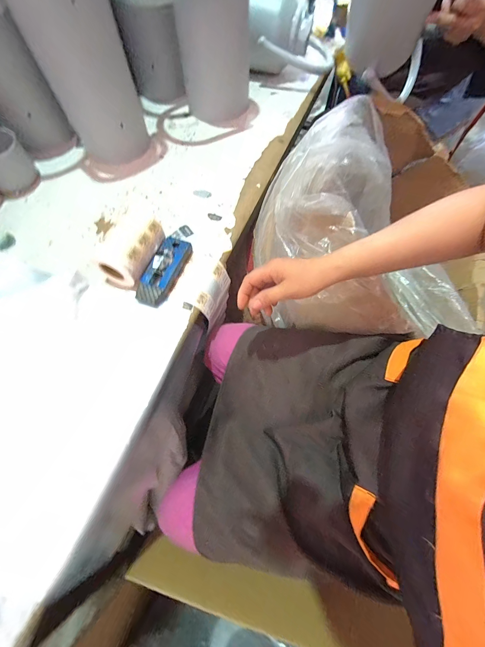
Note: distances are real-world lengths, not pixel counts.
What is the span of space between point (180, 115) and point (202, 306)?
58.1 cm

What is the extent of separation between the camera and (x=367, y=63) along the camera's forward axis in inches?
26.56

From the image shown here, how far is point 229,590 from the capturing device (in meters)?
0.453

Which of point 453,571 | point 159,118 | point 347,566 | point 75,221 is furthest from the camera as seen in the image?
point 159,118

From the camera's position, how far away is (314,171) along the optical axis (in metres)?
0.410

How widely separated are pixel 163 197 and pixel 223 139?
0.769ft

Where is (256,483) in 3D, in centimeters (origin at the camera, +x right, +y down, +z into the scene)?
(2.4, 26.7, 42.9)

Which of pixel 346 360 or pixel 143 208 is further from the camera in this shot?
pixel 143 208

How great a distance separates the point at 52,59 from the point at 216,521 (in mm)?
830

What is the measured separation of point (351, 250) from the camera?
335mm

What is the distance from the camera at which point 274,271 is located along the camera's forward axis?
345mm

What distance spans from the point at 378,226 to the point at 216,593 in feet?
2.969

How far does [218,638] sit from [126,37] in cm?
138.5

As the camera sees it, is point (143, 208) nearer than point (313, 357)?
No

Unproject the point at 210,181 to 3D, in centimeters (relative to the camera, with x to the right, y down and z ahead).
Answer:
(-7.3, -32.1, 58.4)

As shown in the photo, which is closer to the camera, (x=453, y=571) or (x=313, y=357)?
(x=453, y=571)

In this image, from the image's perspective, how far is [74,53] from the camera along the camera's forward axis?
44.7 centimetres

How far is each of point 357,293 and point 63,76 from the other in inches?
25.97

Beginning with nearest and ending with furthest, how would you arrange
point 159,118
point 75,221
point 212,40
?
point 75,221 → point 212,40 → point 159,118

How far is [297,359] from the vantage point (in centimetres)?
48.2

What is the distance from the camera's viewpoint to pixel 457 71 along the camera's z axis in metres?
0.822

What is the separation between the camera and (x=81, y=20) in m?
0.419

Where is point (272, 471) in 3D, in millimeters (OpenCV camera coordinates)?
(51, 253, 440)
